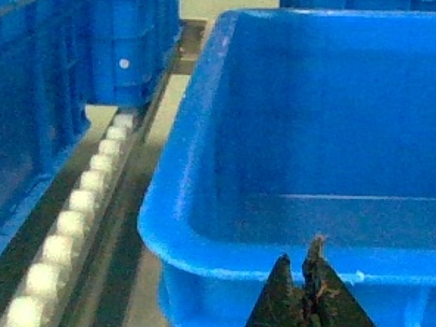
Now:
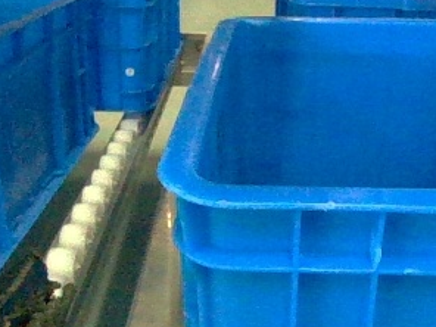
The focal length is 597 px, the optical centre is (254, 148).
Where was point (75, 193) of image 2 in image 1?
[63, 198]
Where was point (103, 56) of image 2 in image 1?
[95, 46]
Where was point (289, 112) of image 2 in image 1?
[295, 114]
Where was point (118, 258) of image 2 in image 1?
[108, 271]
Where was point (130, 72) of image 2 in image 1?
[124, 64]
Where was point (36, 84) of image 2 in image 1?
[17, 82]
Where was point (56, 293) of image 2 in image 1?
on the gripper
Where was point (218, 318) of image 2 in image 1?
out of view
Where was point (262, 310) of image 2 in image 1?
out of view
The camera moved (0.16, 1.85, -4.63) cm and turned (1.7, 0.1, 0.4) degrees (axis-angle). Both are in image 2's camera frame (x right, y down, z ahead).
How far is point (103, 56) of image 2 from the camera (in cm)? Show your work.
In image 1: (95, 46)
Lens distortion: small
Without the rotation = (95, 46) rotated by (-1.7, -0.1, -0.4) degrees = (94, 65)
Shift in x = 94 - 103 = -9 px, too small to triangulate
Depth ≈ 73.0 cm
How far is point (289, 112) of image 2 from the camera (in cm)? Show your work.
In image 1: (295, 114)
Lens distortion: small
Without the rotation = (295, 114) rotated by (-1.7, -0.1, -0.4) degrees = (294, 131)
Shift in y = 131 - 112 = 19 px
Pixels from centre = 131 - 148 = -17 px
Depth = (focal length · move down - pixels from centre · move ahead) / shift = (597 · 1.85 - (-17) · (-4.63)) / 19 = (1104.45 - 78.71) / 19 = 1025.74 / 19 = 54.0 cm
